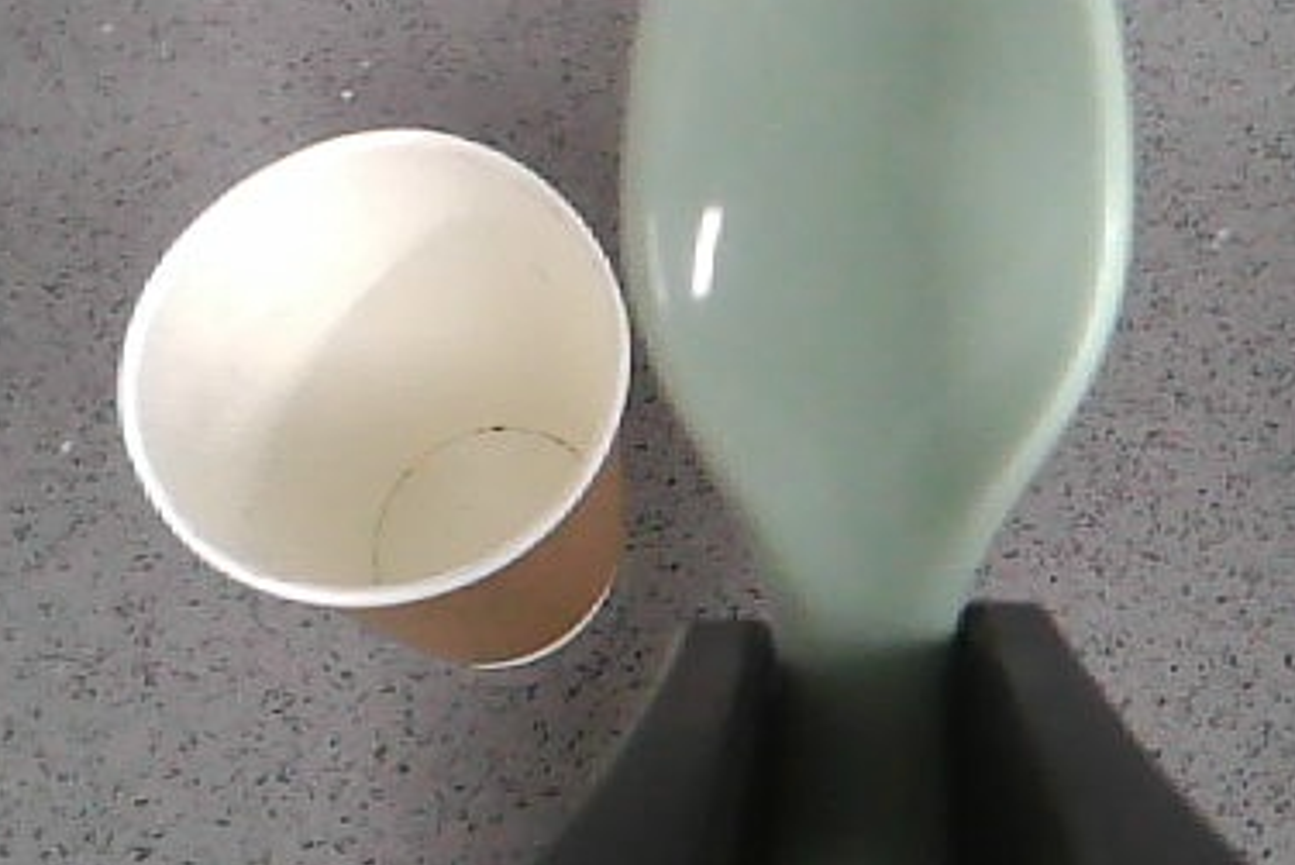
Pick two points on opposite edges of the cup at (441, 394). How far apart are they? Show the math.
Actual size: about 9.0 cm
Edge pixels: (147, 286), (615, 458)
Size in pixels = sqrt((615 - 147)^2 + (458 - 286)^2) = 499 px
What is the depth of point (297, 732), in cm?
39.7
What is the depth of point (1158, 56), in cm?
47.8
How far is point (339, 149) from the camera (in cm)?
31.4
